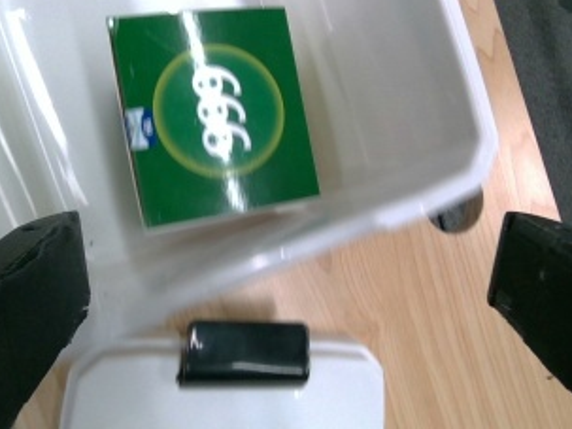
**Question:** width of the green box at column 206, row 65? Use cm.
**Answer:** Best guess: 7.4 cm.

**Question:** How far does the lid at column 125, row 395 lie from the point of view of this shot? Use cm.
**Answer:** The lid at column 125, row 395 sits about 23.0 cm away.

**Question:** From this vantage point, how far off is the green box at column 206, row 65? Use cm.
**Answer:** Around 17.0 cm.

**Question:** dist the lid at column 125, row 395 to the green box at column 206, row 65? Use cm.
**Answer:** About 18.4 cm apart.

